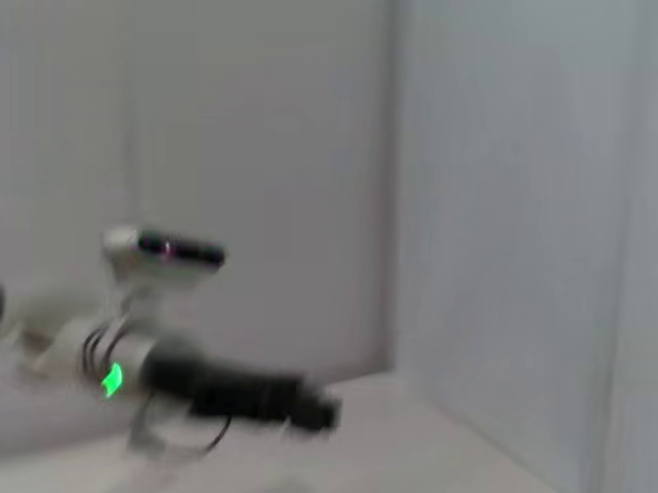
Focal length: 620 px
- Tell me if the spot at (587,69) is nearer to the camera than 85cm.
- Yep.
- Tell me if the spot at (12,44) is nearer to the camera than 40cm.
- Nope.
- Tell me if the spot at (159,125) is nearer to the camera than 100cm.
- Yep.
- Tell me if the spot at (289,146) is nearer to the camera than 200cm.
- Yep.
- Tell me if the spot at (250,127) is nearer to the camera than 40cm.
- Nope.
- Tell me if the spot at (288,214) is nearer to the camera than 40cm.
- Nope.
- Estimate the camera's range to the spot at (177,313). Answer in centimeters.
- 85cm.
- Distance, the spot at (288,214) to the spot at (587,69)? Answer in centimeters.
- 44cm.
